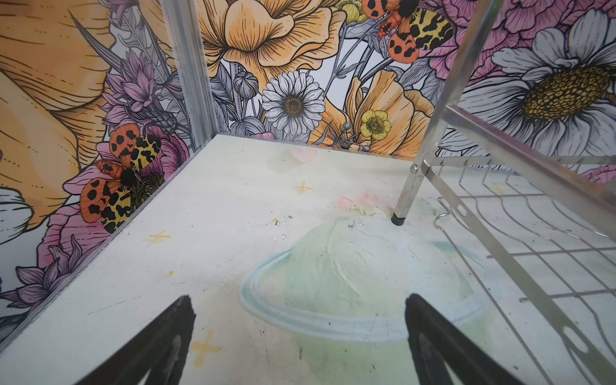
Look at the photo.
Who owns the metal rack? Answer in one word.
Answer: Unknown
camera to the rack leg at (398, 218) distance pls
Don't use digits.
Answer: Twenty-eight centimetres
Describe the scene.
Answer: A worn white surface with faded painted markings, including a pale blue ring and yellow crosses, is bordered by walls covered in a colorful floral print. A metal wire rack stands on the right, and two dark gripper fingers show at the bottom.
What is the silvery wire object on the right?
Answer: It looks like a metal wire rack.
